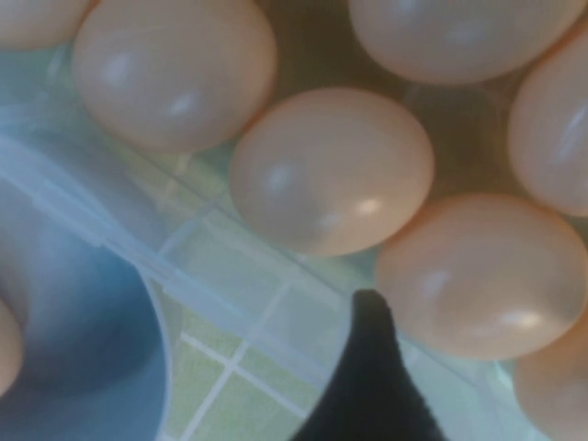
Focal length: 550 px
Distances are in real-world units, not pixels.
Work out how far the spot at (134,193) is from the spot at (584,262).
12.7 centimetres

What's the z-distance of the spot at (324,141) from the camera?
12.6 centimetres

Is it the spot at (584,262) or the spot at (499,365) that's farther from the camera?
the spot at (499,365)

Camera-to-spot at (378,152) range?
12.6 centimetres

